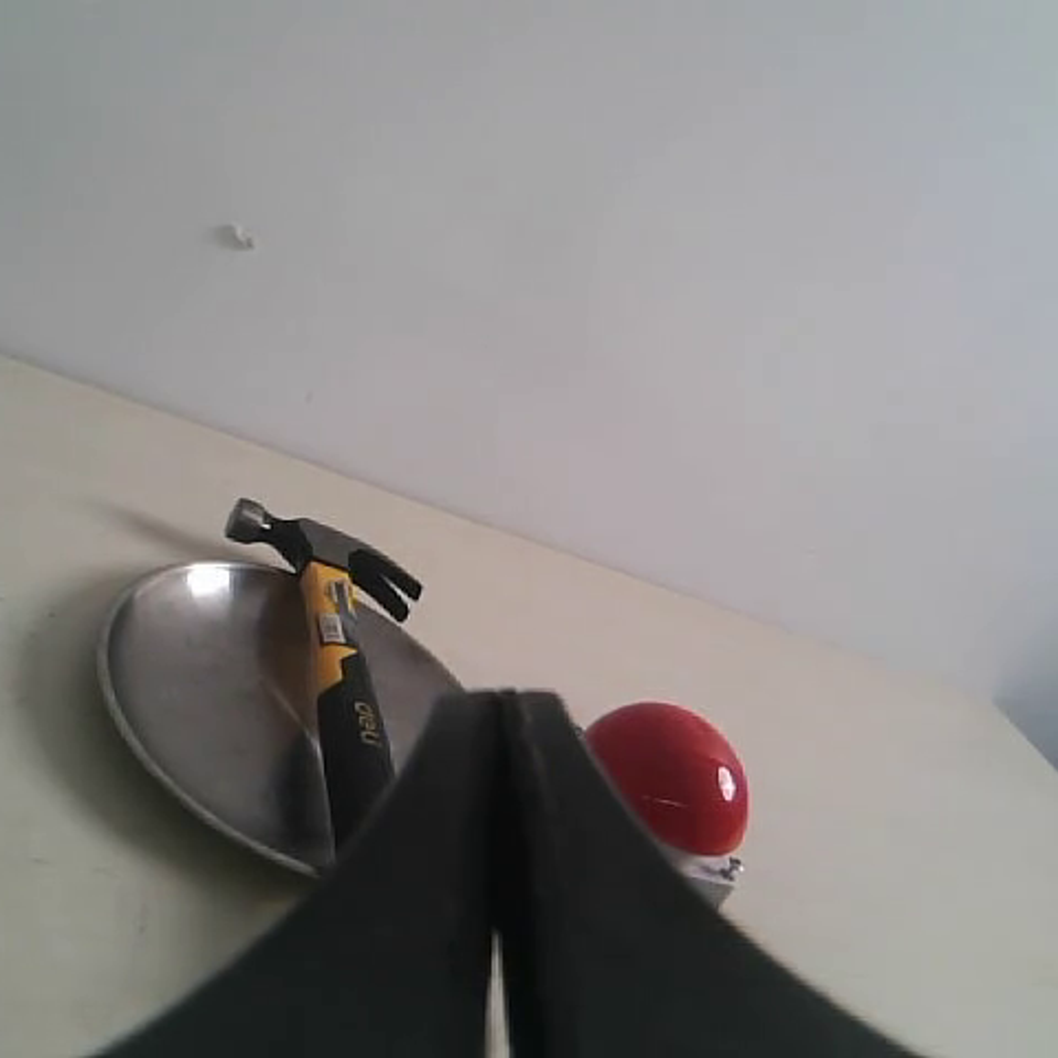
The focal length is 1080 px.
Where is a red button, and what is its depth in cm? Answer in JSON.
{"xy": [666, 759], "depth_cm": 52.4}
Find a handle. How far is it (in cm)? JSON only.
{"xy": [358, 770], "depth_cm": 43.6}
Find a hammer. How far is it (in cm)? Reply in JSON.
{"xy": [329, 560], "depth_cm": 56.7}
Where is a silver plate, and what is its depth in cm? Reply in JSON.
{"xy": [201, 655], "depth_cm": 49.6}
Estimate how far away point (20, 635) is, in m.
0.455
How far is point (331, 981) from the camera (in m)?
0.066
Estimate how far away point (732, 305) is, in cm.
74.4
